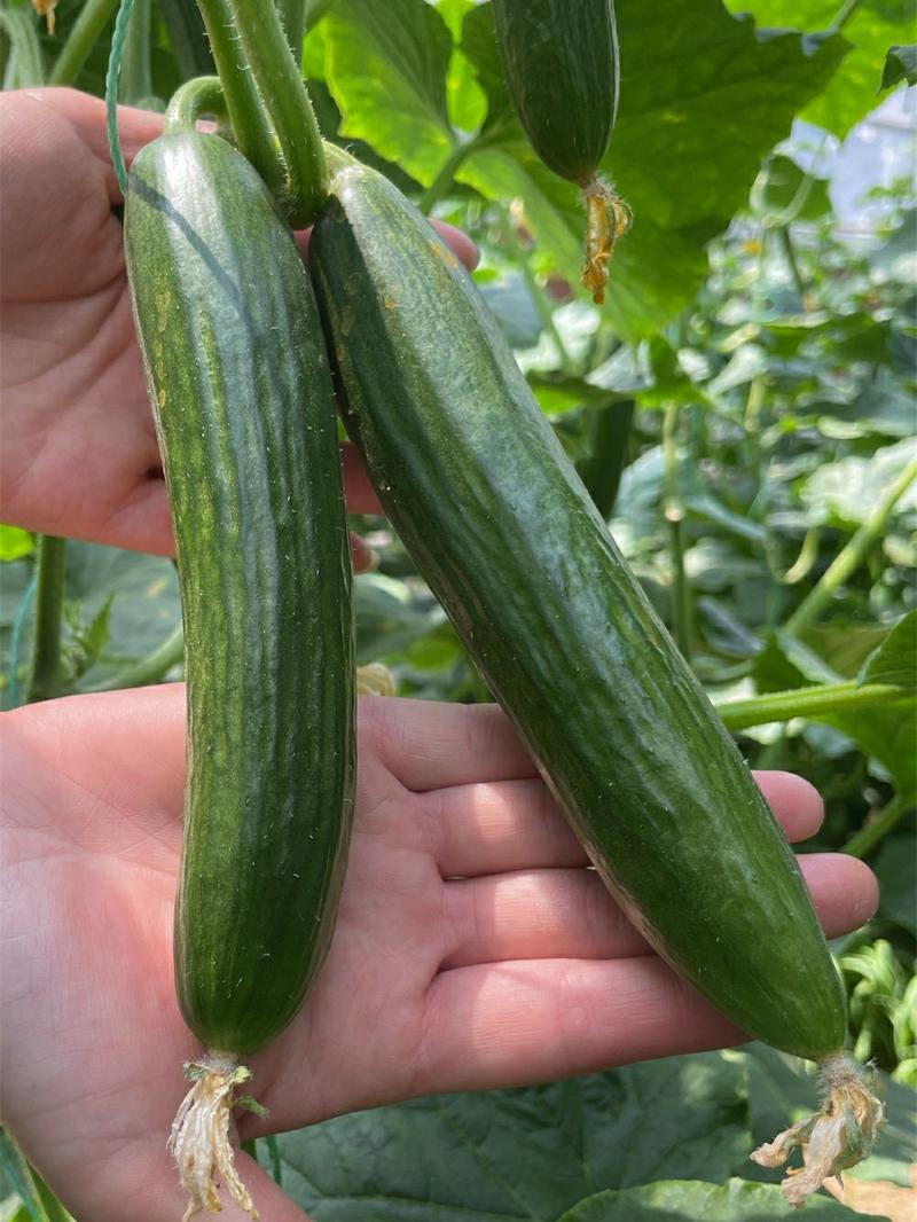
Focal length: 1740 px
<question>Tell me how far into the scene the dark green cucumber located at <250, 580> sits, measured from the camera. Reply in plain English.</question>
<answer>The distance between the lens and the dark green cucumber located at <250, 580> is 0.321m.</answer>
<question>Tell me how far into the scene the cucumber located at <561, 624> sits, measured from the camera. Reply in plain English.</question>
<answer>The distance between the lens and the cucumber located at <561, 624> is 0.331m.</answer>
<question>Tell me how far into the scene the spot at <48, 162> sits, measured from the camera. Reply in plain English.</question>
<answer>The distance between the lens and the spot at <48, 162> is 0.382m.</answer>
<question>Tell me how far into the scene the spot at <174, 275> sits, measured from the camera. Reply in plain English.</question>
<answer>The distance between the lens and the spot at <174, 275> is 0.338m.</answer>
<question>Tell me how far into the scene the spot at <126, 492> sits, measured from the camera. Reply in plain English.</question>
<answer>The distance between the lens and the spot at <126, 492> is 0.425m.</answer>
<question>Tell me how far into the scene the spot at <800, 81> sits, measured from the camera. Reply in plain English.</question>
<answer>The distance between the lens and the spot at <800, 81> is 0.419m.</answer>
